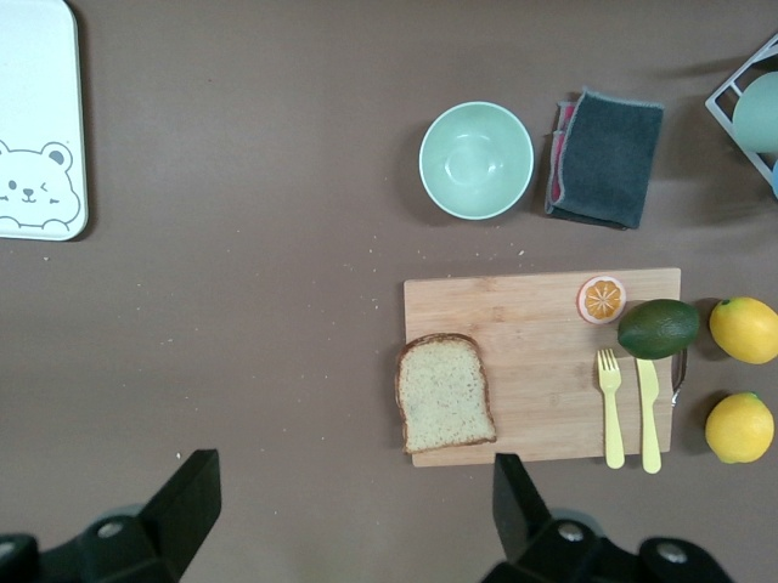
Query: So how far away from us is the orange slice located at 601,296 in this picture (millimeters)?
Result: 551 millimeters
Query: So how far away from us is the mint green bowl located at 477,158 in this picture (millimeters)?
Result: 525 millimeters
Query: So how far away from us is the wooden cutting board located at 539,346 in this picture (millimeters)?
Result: 566 millimeters
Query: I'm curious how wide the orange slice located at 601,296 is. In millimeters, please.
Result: 56 millimeters
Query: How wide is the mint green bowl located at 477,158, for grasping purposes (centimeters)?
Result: 11.8 centimeters
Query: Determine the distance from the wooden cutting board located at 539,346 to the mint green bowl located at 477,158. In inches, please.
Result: 9.2 inches
